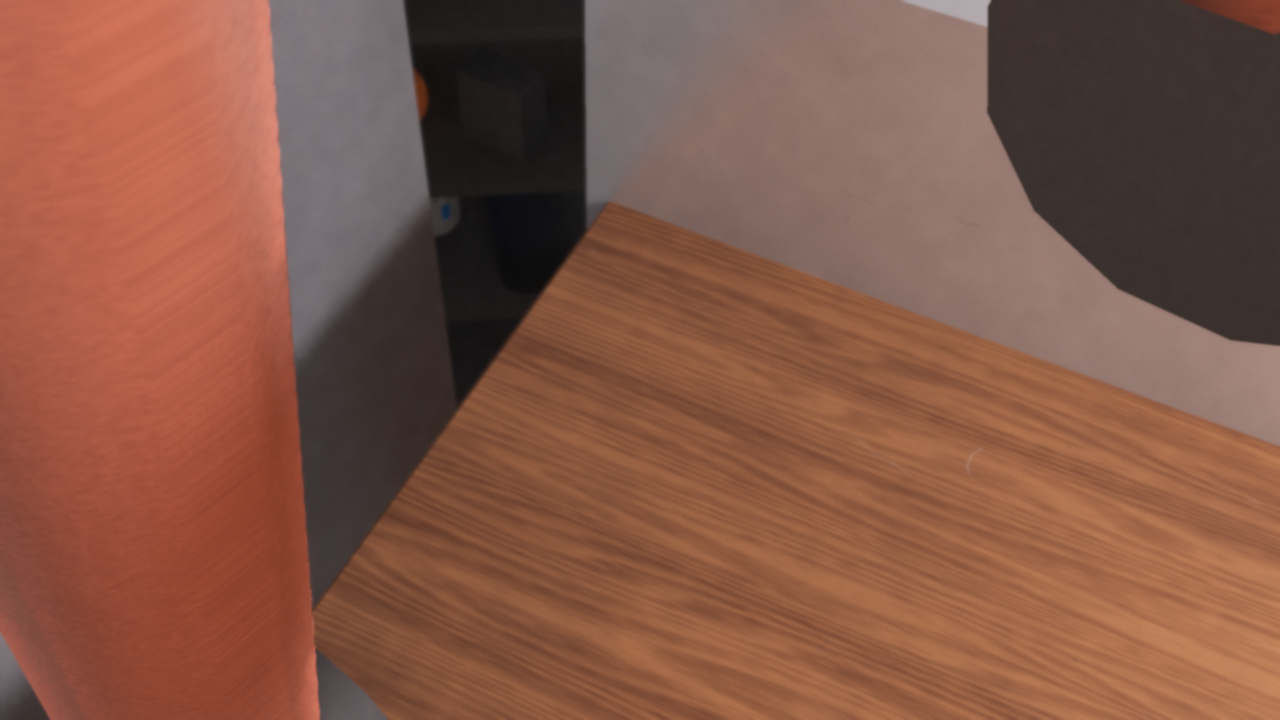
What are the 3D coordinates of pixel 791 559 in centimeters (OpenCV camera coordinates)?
(5.5, 7.2, 49.9)

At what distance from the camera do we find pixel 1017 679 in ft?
1.55

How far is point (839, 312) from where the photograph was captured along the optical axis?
0.57 m

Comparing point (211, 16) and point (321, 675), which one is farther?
point (321, 675)

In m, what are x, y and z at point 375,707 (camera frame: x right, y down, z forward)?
(-0.065, 0.085, 0.338)

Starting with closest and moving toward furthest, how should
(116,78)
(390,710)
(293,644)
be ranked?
1. (116,78)
2. (293,644)
3. (390,710)

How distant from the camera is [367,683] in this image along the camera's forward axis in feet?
1.52

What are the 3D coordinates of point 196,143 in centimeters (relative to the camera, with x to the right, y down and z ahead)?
(-3.9, -1.9, 12.1)

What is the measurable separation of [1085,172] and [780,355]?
0.40 metres

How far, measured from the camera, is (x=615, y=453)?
526 mm

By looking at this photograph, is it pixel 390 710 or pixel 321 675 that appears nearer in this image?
pixel 321 675

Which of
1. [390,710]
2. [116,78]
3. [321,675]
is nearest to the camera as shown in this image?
[116,78]

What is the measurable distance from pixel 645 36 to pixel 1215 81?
0.40m

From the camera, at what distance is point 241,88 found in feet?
0.41

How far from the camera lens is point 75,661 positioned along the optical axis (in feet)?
0.64

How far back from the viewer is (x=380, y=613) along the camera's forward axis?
48.1 centimetres

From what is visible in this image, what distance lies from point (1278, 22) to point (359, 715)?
0.27 metres

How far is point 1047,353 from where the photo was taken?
557mm

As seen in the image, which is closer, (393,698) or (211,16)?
(211,16)

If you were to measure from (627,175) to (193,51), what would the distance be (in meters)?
0.49

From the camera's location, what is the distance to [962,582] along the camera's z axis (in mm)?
495

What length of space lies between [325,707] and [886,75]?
0.976 feet
